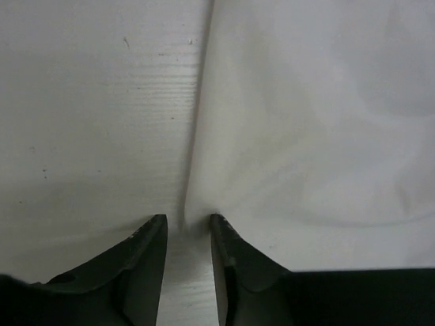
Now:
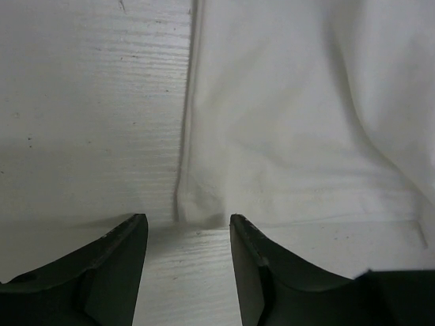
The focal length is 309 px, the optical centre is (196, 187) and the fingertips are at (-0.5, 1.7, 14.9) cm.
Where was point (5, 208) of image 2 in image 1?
[24, 234]
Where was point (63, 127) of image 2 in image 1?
[75, 159]
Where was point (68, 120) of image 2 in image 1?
[79, 152]
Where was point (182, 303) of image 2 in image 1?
out of view
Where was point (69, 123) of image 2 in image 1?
[80, 154]
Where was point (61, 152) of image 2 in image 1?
[73, 181]
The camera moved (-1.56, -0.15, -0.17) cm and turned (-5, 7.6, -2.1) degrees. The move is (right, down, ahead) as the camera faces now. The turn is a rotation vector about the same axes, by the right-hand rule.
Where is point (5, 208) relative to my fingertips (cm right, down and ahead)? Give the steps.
Match in image 1: (24, 234)
Lens distortion: small
With the camera's turn undone = (24, 234) rotated by (5, -7.6, 2.1) degrees = (-34, 202)
Shift in x = -34 - 5 = -39 px
Pixels from centre = -34 - 196 = -230 px
Depth = (focal length * move right - pixels from centre * move ahead) / shift = (309 * (-1.56) - (-230) * (-0.17)) / (-39) = (-482.04 - 39.1) / (-39) = -521.14 / (-39) = 13.4 cm
Right of the camera = (x - centre x) * depth / focal length = (5 - 196) * 13.4 / 309 = -8.3 cm
Down from the camera = (y - centre y) * depth / focal length = (208 - 187) * 13.4 / 309 = 0.9 cm
From the fingertips = (right, down, depth) - fingertips = (-8.3, 0.9, 13.4) - (-0.5, 1.7, 14.9) = (-7.8, -0.8, -1.5) cm
Between the fingers? no
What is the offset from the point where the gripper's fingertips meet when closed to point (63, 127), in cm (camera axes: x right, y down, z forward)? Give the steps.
Match in image 1: (75, 159)
Lens distortion: small
With the camera's turn undone = (75, 159) rotated by (5, -7.6, 2.1) degrees = (25, 123)
Shift in x = 25 - 63 = -38 px
Pixels from centre = 25 - 196 = -171 px
Depth = (focal length * move right - pixels from centre * move ahead) / shift = (309 * (-1.56) - (-171) * (-0.17)) / (-38) = (-482.04 - 29.07) / (-38) = -511.11 / (-38) = 13.5 cm
Right of the camera = (x - centre x) * depth / focal length = (63 - 196) * 13.5 / 309 = -5.8 cm
Down from the camera = (y - centre y) * depth / focal length = (127 - 187) * 13.5 / 309 = -2.6 cm
From the fingertips = (right, down, depth) - fingertips = (-5.8, -2.6, 13.5) - (-0.5, 1.7, 14.9) = (-5.3, -4.3, -1.4) cm
Between the fingers? no
